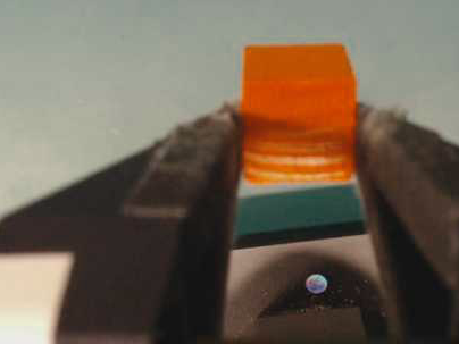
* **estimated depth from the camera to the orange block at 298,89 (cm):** 14.1
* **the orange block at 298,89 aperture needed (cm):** 2.2
